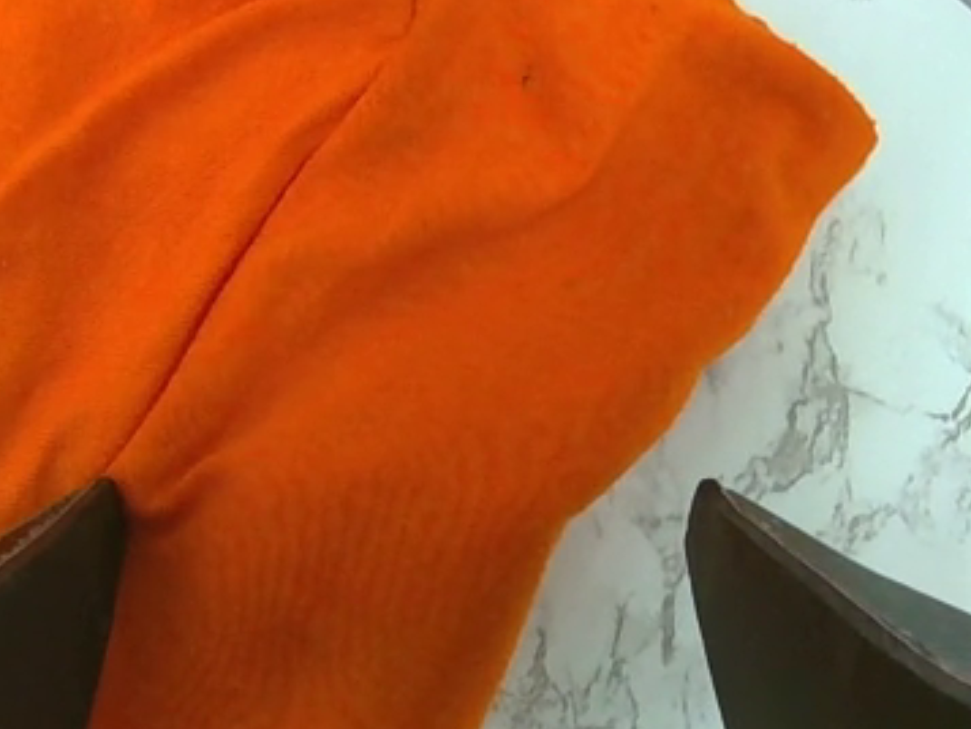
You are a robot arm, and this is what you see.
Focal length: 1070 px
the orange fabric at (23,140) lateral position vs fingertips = left 52 mm
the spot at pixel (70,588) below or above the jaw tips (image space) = below
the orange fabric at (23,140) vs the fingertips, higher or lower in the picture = higher
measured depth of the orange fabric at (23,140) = 147 mm
